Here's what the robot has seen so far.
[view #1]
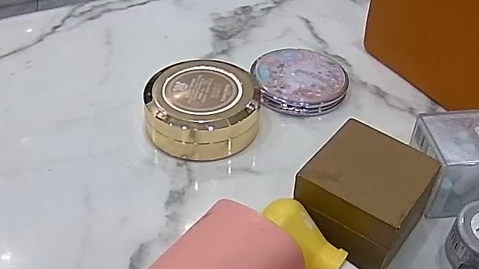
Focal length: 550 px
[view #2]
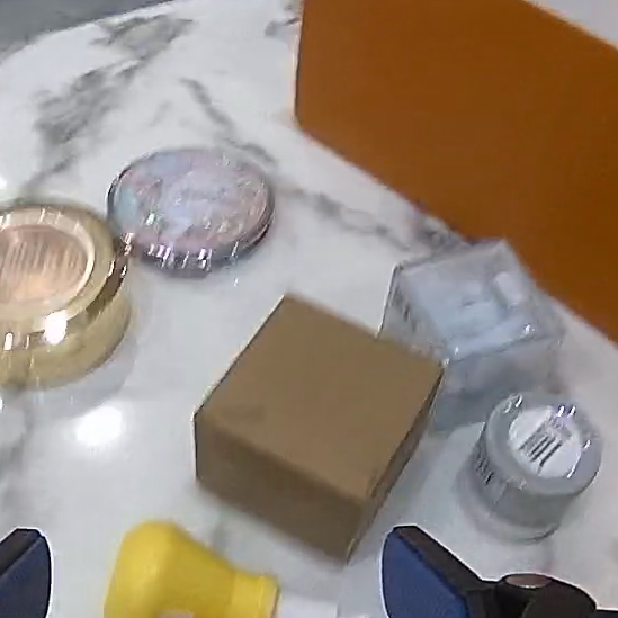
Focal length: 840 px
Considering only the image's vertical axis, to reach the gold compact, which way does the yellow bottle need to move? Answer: up
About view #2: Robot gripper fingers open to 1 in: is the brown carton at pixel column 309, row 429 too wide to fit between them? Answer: yes
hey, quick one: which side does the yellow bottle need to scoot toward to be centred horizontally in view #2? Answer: right
